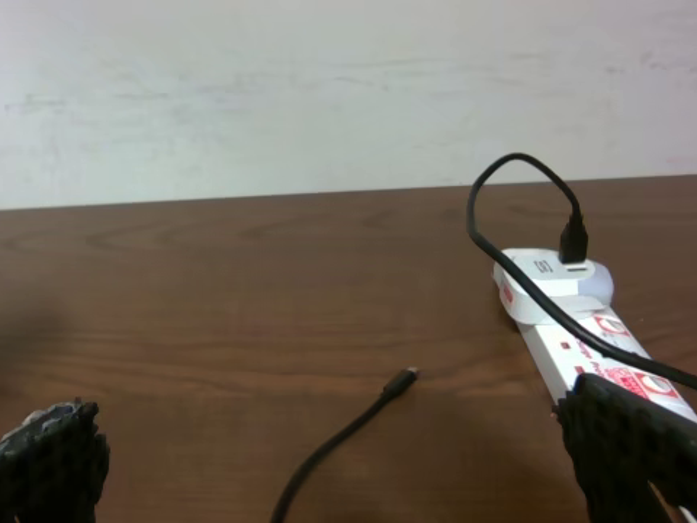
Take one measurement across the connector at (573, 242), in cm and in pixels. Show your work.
True size ≈ 3.2 cm
Endpoints: (573, 215), (573, 262)
Size in pixels = 262 - 215 = 47 px
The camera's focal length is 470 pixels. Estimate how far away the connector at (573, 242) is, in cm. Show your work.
Depth = focal length × true size / size in pixels = 470 × 3.2 / 47 = 32.0 cm
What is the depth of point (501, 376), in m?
0.319
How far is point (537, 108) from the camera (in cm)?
54.5
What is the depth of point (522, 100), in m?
0.543
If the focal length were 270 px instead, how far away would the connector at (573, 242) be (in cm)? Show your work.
Depth = focal length × true size / size in pixels = 270 × 3.2 / 47 = 18.4 cm
